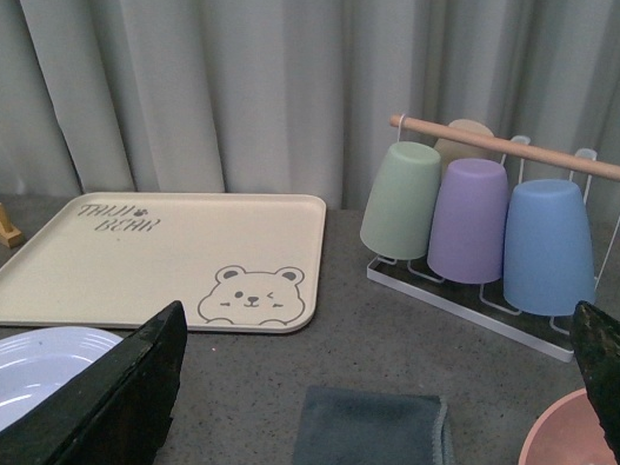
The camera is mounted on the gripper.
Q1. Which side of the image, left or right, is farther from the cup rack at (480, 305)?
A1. left

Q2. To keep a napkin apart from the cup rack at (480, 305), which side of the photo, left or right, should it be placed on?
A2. left

